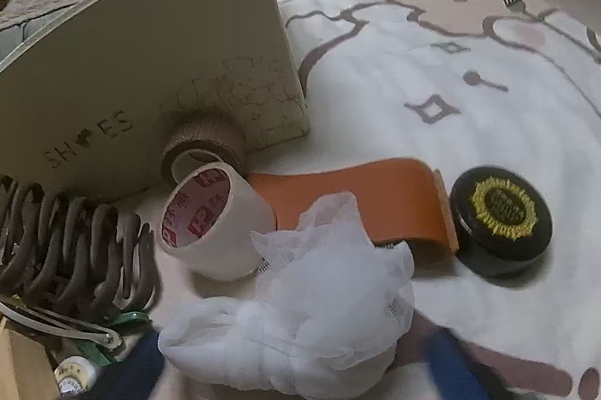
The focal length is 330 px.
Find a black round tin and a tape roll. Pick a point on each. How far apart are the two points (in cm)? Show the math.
Black round tin: at (504, 225), depth ≈ 11.1 cm
Tape roll: at (219, 233), depth ≈ 11.8 cm
Difference across the image ≈ 10.8 cm
Depth difference = 11.8 - 11.1 = 0.7 cm
Straight-line distance = sqrt(difference across the image^2 + depth difference^2) = sqrt(10.8^2 + 0.7^2) = 10.8 cm
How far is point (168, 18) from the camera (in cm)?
11.3
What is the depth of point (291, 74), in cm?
15.1
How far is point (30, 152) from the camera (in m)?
0.14
